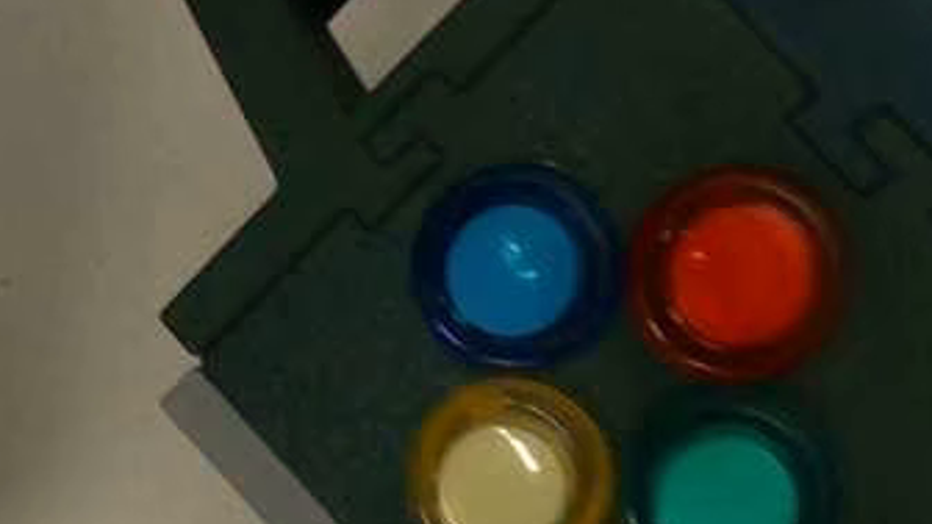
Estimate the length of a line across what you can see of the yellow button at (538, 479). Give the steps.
Real span: about 3.3 cm
Edges: (409, 479), (614, 479)
Span in pixels = 614 - 409 = 205 px
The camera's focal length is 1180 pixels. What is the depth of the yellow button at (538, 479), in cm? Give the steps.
Distance from the camera = focal length * real span / span in pixels = 1180 * 3.3 / 205 = 19.0 cm
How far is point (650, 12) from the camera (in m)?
0.177
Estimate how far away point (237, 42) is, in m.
0.192
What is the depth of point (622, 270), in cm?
18.2
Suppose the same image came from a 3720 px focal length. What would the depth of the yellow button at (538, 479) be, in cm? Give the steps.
Distance from the camera = focal length * real span / span in pixels = 3720 * 3.3 / 205 = 59.9 cm
